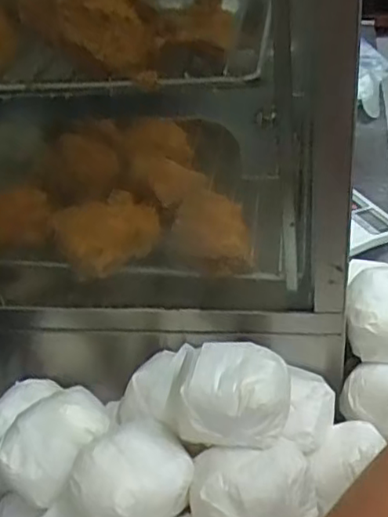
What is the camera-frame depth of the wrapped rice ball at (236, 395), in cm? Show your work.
Opposite edges: (169, 396), (290, 396)
Real size parallel to the image plane ≈ 8.9 cm
Size in the image = 290 - 169 = 121 px
Focal length ≈ 620 px
Distance = focal length · real size / size in the image = 620 · 8.9 / 121 = 45.6 cm
